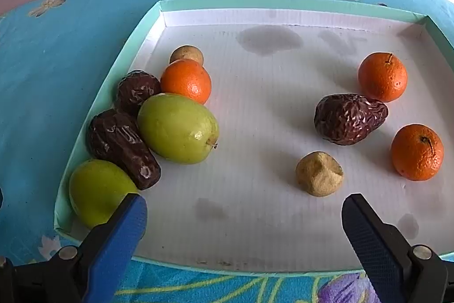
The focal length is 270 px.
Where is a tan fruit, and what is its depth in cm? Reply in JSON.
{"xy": [318, 173], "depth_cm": 13.5}
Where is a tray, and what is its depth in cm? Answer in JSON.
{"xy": [232, 211], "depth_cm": 14.5}
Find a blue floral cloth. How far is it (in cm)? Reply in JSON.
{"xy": [53, 41], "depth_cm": 27.7}
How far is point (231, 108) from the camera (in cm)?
18.9
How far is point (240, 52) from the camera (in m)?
0.227
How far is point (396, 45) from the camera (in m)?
0.235
